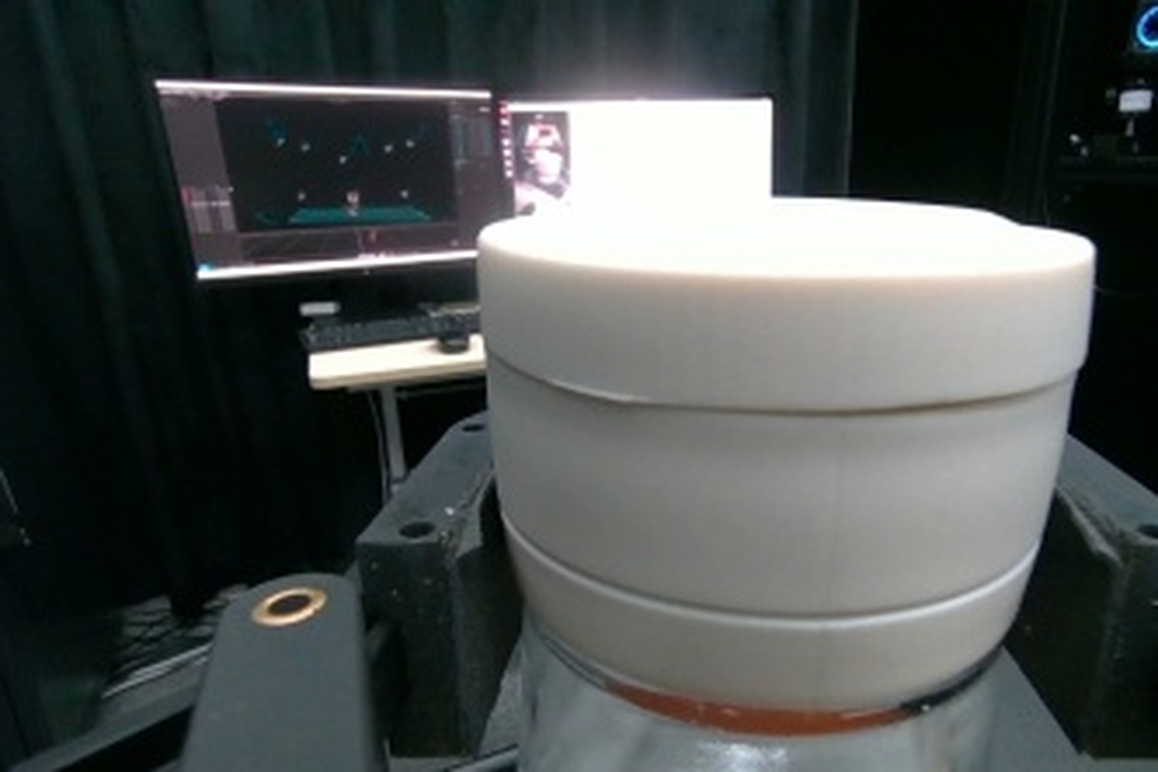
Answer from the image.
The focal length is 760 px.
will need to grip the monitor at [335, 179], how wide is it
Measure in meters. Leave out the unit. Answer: 0.40
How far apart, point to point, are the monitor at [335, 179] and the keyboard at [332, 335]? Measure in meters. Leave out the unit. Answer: 0.37
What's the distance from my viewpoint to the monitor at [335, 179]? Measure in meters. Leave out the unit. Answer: 1.66
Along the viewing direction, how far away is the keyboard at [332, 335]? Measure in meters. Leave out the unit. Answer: 1.55
